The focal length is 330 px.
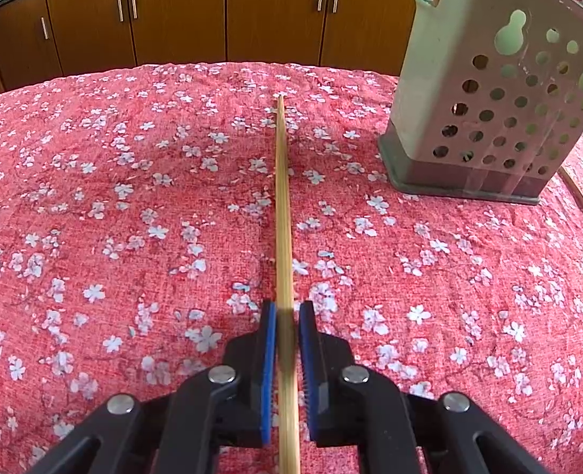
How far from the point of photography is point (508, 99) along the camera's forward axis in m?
0.128

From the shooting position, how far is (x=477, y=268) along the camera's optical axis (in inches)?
5.86

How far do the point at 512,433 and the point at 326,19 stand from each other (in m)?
1.282

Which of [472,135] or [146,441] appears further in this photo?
[472,135]

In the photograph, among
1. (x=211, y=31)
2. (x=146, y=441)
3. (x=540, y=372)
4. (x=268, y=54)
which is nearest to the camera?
(x=146, y=441)

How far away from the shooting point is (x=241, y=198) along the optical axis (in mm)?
165

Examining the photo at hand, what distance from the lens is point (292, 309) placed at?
0.407 feet

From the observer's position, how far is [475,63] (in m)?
0.115

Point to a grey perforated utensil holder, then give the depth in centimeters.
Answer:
[494, 98], 12.8 centimeters

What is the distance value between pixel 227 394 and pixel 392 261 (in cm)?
10.1

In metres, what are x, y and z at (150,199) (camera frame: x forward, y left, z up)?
(0.159, 0.073, 0.019)

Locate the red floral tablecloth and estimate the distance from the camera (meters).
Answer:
(74,232), 0.141 meters

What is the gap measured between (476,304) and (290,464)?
0.109 metres

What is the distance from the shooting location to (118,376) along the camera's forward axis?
0.338ft

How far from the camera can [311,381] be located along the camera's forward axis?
3.06 inches

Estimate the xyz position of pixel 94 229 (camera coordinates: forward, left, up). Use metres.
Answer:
(0.144, 0.099, 0.004)

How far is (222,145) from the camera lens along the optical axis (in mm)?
190

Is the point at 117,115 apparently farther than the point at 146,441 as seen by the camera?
Yes

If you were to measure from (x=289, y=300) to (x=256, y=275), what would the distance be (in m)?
0.020
